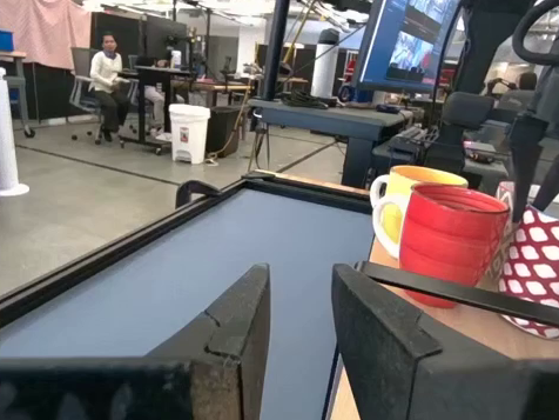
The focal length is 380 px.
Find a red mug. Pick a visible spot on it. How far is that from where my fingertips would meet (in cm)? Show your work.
Where the fingertips would meet: at (302, 279), depth ~ 11.0 cm
Red mug: at (456, 217), depth ~ 34.0 cm
Ahead = object depth - fingertip depth = 34.0 - 11.0 = 23.0 cm
Right of the fingertips ~ 15.9 cm
Down from the fingertips ~ -1.5 cm
Distance = sqrt(ahead**2 + right**2 + down**2) = sqrt(23.0**2 + 15.9**2 + (-1.5)**2) = 28.0 cm
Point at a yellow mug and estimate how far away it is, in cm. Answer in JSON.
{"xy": [398, 186], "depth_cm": 43.8}
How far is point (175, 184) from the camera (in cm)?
310.6
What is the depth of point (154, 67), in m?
3.554
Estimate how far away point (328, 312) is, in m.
0.423
